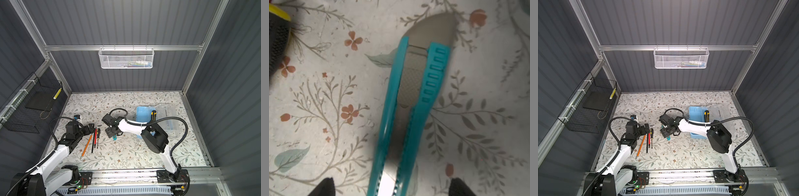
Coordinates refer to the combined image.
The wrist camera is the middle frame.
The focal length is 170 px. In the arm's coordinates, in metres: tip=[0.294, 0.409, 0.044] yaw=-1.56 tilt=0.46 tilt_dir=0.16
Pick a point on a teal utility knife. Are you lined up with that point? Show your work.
Teal utility knife: at (410, 82)
Spot straight below the gripper: (393, 170)
Gap right in the picture ≈ 0.012 m
Gap up in the picture ≈ 0.057 m
Picture right, in the arm's axes = (cos(yaw), sin(yaw)) = (cos(-1.56), sin(-1.56)) = (0.011, -1.000)
Picture up, in the arm's axes = (-sin(yaw), cos(yaw)) = (1.000, 0.011)
Move = gap right × picture right + gap up × picture up = 0.012 × (0.011, -1.000) + 0.057 × (1.000, 0.011) = (0.057, -0.011) m
Target = tip + move = (0.294, 0.409) + (0.057, -0.011) = (0.351, 0.398) m
Length of the move = √(0.057² + (-0.011)²) = 0.058 m
Lined up (within 0.02 m)? 0.058 ≥ 0.02, so no
